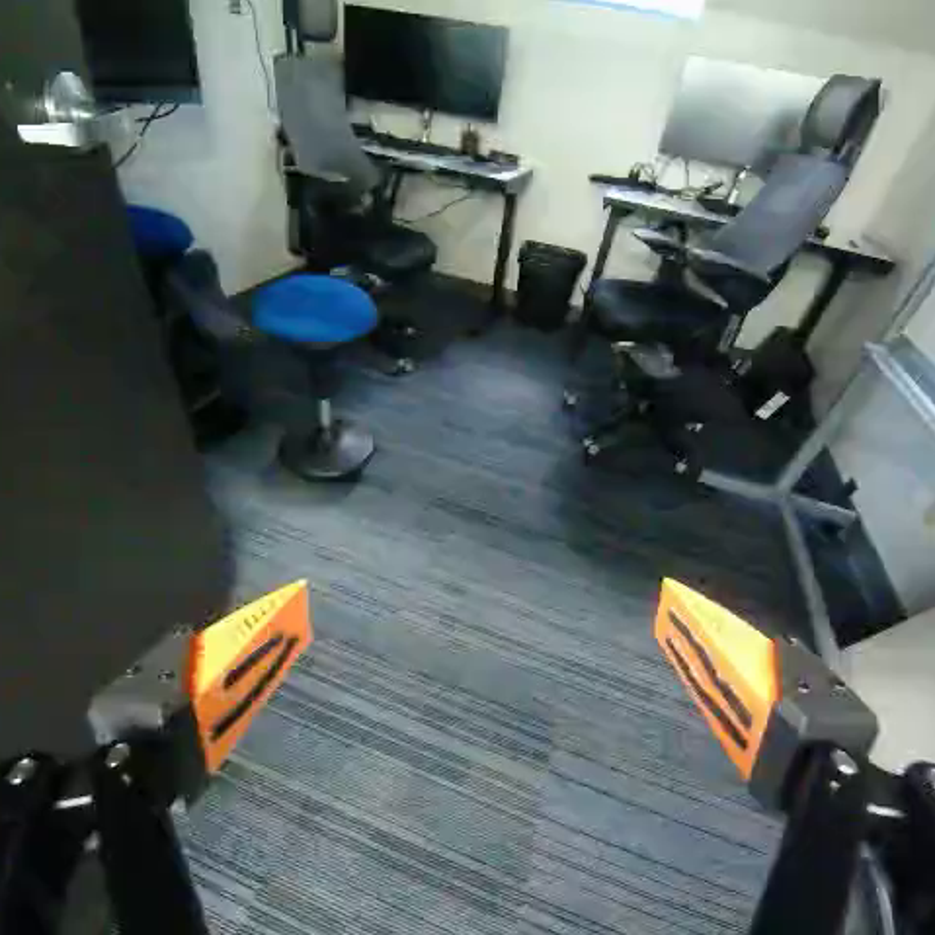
0.5 ft wide hole, the black bin at (551, 285) pass or not -> No
Is the door at (4, 430) nearer the camera than the blue-topped stool at (313, 309), or is it the reverse? -> The door
From the camera, how far is the black bin at (551, 285)? (in feet) -> 8.4 ft
